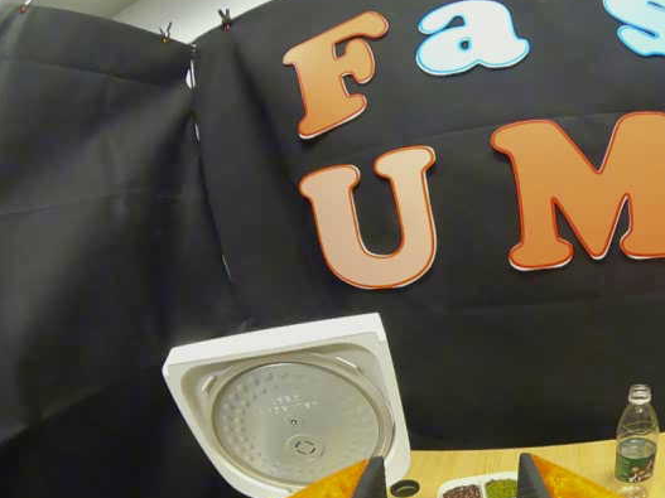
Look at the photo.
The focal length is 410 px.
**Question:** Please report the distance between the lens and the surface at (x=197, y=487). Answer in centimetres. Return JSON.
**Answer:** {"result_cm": 76.9}

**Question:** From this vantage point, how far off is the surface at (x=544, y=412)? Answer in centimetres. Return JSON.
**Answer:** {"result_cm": 67.8}

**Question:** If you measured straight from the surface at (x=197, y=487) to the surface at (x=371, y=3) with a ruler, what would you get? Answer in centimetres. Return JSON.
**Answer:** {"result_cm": 141.0}

